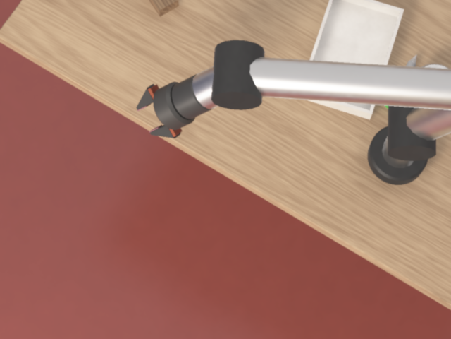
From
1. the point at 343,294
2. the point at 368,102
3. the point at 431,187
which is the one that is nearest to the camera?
the point at 368,102

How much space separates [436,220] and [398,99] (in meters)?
0.357

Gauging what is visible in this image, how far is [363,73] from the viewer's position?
1580 millimetres

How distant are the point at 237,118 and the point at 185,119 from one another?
8.28 inches

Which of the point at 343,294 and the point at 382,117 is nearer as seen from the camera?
the point at 382,117

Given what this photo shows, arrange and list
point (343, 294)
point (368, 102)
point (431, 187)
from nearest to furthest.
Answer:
point (368, 102)
point (431, 187)
point (343, 294)

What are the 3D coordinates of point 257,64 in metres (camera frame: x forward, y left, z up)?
(1.622, -0.050, 0.163)

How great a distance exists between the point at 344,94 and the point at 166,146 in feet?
4.144

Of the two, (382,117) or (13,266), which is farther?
(13,266)

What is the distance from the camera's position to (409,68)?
1.573 metres

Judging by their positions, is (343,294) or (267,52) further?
(343,294)

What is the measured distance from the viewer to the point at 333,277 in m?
2.706

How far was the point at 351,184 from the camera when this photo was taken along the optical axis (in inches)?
73.50

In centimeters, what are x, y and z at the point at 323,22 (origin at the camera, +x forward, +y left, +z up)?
(192.8, -18.0, 27.1)

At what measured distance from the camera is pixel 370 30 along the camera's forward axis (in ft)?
6.406

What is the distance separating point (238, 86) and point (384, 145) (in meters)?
0.347

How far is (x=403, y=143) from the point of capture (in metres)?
1.688

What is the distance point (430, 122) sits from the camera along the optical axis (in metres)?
1.648

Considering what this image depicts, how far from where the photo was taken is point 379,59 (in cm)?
193.5

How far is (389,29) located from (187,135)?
0.431 metres

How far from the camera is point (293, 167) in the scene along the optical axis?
1.875 metres

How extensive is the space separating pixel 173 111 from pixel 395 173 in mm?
421

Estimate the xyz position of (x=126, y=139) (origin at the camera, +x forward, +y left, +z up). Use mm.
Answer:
(2811, 266, 81)
